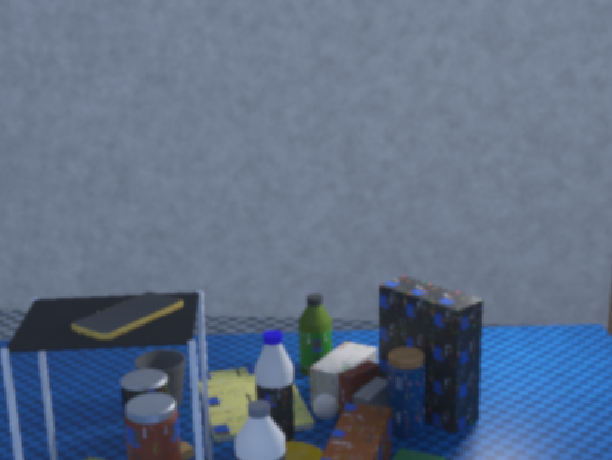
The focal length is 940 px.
The camera is separated from the jar at (406,391) by 1.48 m.
The z-distance from the camera to the surface at (239,382) is 1.69 m.
In this image, the depth of the bottle at (276,384) is roughly 1.44 m.
